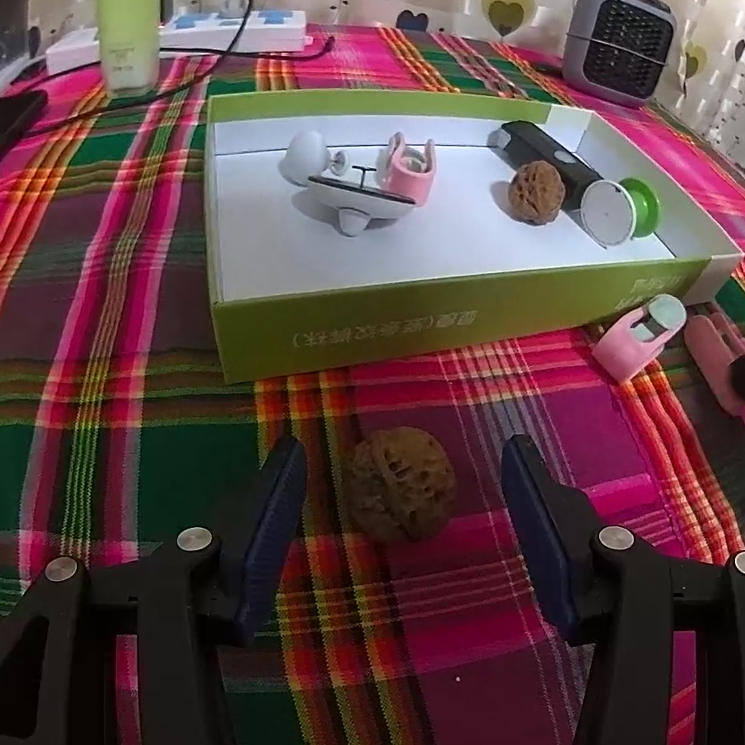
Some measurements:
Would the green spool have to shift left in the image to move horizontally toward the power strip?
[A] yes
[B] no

A

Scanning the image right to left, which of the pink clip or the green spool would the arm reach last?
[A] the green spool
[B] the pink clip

B

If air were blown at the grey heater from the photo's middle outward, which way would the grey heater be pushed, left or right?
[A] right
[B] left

A

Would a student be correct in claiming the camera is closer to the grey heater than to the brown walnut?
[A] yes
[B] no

B

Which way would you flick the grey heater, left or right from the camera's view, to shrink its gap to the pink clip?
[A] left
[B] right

A

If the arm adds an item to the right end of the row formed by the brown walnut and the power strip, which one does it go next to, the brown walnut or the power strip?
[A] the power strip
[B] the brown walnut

B

